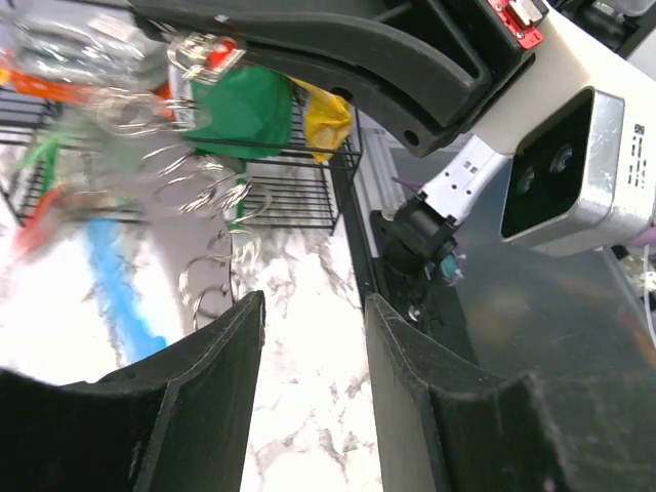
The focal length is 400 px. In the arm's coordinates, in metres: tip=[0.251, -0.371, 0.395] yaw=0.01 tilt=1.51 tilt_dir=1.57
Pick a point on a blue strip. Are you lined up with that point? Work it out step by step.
Blue strip: pixel (139, 343)
Going straight down, the gripper lands at: (256, 460)
Gap right in the picture ~ -0.154 m
Gap up in the picture ~ 0.120 m
Picture right, in the arm's axes = (cos(yaw), sin(yaw)) = (cos(0.01), sin(0.01)) = (1.000, 0.010)
Picture up, in the arm's axes = (-sin(yaw), cos(yaw)) = (-0.010, 1.000)
Move = gap right * picture right + gap up * picture up = -0.154 * (1.000, 0.010) + 0.120 * (-0.010, 1.000) = (-0.155, 0.118) m
New position = tip + move = (0.251, -0.371) + (-0.155, 0.118) = (0.096, -0.253) m
Length of the move = sqrt((-0.155)**2 + 0.118**2) = 0.195 m
Lined up (within 0.02 m)? 0.195 >= 0.02, so no
